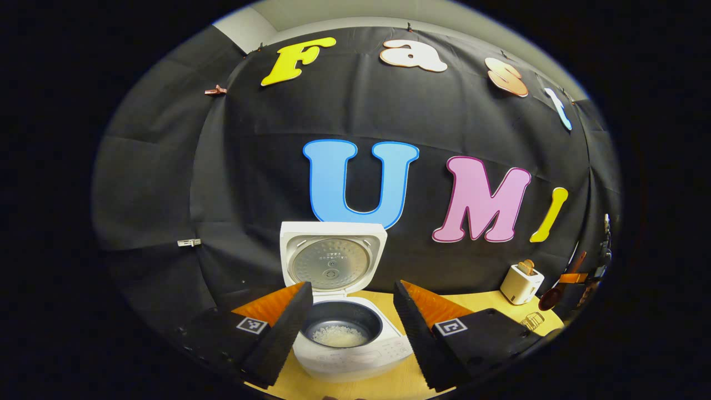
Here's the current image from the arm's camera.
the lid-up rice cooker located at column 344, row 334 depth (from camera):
38 centimetres
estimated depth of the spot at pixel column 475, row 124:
41 centimetres
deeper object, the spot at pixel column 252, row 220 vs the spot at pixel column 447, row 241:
the spot at pixel column 252, row 220
